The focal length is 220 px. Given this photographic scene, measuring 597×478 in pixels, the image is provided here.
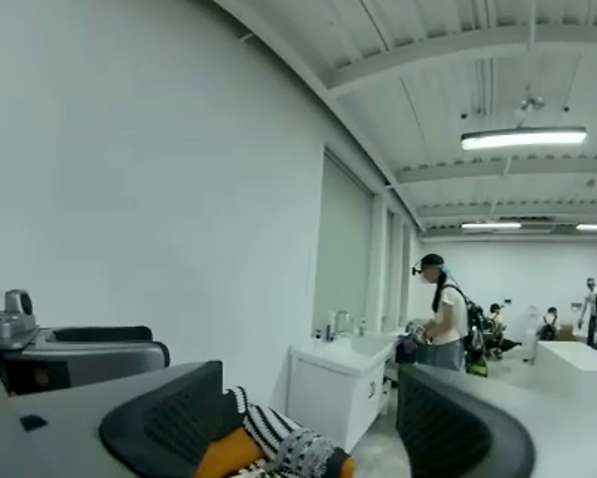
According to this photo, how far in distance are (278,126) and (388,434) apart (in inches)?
95.83

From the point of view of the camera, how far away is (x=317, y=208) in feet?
5.54

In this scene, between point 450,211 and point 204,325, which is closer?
point 204,325

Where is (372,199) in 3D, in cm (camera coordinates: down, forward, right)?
(-57.0, 307.7, 104.0)

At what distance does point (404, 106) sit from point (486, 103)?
735mm

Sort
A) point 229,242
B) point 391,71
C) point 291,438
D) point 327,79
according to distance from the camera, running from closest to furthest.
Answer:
point 291,438 < point 229,242 < point 391,71 < point 327,79

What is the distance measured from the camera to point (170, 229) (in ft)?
2.80

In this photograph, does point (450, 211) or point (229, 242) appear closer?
point (229, 242)

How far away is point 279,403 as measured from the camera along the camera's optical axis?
4.096 ft

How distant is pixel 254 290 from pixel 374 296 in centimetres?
210.1

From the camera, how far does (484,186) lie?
2789 millimetres

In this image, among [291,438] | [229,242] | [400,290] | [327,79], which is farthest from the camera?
[400,290]

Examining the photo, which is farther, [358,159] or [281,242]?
[358,159]

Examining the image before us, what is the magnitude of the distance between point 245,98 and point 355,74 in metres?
0.81

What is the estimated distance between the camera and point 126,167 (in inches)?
28.48

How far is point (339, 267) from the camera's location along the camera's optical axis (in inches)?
88.09

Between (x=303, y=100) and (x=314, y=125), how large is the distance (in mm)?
215

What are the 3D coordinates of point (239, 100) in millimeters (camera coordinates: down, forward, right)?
(-788, 1154, -332)

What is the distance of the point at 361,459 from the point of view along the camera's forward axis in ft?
3.47

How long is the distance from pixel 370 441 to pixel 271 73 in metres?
2.75

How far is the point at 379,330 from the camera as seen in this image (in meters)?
2.72

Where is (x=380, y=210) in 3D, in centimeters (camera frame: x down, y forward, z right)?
(-41.5, 300.0, 114.4)

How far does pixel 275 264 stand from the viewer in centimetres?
132.0
